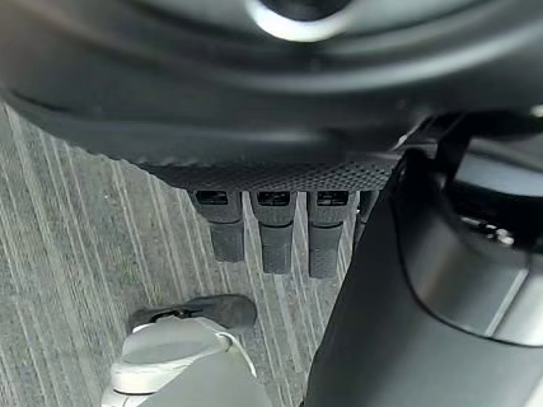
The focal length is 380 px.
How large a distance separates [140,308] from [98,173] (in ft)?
0.668

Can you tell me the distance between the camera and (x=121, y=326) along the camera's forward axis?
57.8 centimetres

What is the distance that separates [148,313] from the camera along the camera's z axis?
575 millimetres

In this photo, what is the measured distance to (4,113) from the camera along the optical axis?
0.573 m

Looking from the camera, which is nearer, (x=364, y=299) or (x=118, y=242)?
(x=364, y=299)

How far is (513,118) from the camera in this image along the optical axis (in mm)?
56

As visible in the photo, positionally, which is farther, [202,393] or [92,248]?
[92,248]

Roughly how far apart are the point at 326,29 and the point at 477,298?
1.65 inches

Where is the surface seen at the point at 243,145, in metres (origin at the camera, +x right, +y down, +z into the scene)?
(-0.005, -0.010, 0.074)

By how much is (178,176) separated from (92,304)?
0.550 m

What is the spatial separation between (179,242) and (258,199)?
48.2cm

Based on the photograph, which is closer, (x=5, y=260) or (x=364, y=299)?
(x=364, y=299)

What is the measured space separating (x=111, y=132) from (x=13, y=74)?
0.57 inches

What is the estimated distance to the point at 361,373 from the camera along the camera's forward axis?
0.216ft

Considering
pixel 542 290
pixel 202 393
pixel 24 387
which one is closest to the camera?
pixel 542 290

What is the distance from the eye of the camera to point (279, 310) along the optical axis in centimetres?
62.2

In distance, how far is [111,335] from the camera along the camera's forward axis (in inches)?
22.61

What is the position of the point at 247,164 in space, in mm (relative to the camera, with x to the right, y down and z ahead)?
(-5, -9, 93)

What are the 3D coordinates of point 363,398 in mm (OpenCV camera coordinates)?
(17, 36, 66)

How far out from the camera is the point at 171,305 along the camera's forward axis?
22.90 inches

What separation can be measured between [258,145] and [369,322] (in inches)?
1.48

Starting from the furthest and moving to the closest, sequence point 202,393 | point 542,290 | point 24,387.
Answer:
1. point 24,387
2. point 202,393
3. point 542,290

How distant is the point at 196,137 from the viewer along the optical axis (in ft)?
0.233
